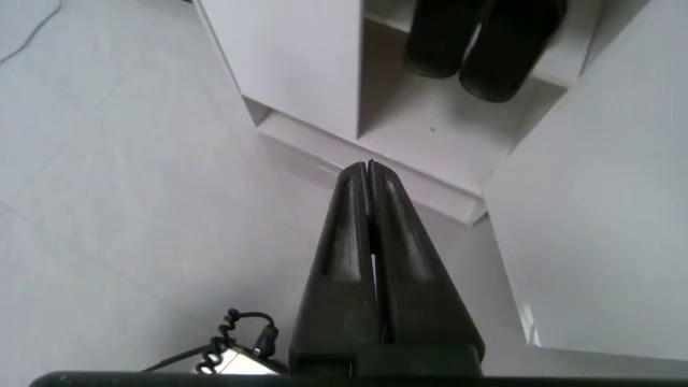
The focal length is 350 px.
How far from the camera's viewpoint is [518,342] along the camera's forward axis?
26.20 inches

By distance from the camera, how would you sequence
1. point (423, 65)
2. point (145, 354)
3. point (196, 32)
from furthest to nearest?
point (196, 32) > point (145, 354) > point (423, 65)

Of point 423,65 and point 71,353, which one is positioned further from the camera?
point 71,353

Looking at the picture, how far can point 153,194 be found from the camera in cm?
82.1

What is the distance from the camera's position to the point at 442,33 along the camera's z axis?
48.1 centimetres

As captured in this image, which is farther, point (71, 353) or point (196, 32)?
point (196, 32)

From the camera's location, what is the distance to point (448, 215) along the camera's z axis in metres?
0.770

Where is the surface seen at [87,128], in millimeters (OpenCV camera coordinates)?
(-661, -166, 910)

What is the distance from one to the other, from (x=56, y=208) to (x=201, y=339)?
19.27 inches

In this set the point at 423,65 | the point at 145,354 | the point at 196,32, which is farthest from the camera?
the point at 196,32

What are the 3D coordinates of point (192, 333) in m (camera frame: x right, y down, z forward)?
(-0.302, 0.289, 0.713)

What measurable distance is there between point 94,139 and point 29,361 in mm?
516

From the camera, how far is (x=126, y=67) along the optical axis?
0.989 meters

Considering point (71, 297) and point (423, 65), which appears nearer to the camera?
point (423, 65)

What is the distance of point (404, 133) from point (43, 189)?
34.44 inches

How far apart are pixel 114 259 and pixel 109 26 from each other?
0.721 meters

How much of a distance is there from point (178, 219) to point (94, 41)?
2.217ft

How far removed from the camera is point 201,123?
0.894m

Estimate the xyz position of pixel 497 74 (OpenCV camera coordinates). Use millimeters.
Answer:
(202, -152, 451)

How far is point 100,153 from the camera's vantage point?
0.875 m

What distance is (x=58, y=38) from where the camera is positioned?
1060mm

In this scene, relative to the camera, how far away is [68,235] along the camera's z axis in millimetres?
807

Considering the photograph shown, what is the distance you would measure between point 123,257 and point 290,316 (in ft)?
1.329
